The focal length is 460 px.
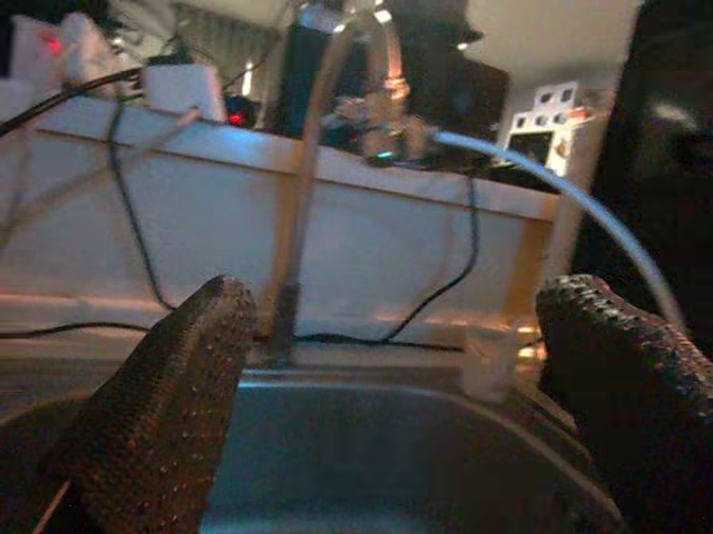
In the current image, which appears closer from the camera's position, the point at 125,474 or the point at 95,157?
the point at 125,474

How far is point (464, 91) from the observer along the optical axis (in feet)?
1.946

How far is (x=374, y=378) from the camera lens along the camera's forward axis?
1.637ft

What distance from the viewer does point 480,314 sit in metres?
0.628

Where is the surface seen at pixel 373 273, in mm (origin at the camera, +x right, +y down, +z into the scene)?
(16, 7, 558)

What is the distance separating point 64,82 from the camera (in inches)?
16.24

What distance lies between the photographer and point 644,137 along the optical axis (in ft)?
1.440

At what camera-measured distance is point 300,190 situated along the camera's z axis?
0.453 meters

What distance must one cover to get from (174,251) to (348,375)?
8.87 inches

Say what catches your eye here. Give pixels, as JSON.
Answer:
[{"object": "white appliance panel", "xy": [543, 134]}]

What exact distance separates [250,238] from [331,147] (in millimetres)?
131

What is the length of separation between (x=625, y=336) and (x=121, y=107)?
0.449 metres

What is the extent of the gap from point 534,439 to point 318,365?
0.764 ft

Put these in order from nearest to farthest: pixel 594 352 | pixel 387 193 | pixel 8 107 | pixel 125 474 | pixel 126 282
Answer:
pixel 125 474 < pixel 594 352 < pixel 8 107 < pixel 126 282 < pixel 387 193

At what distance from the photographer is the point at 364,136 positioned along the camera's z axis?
0.292m

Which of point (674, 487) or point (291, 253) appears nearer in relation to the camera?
point (674, 487)

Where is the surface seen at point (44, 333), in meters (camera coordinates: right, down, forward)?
(-0.309, 0.064, 0.436)

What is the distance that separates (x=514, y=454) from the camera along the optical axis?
1.448ft
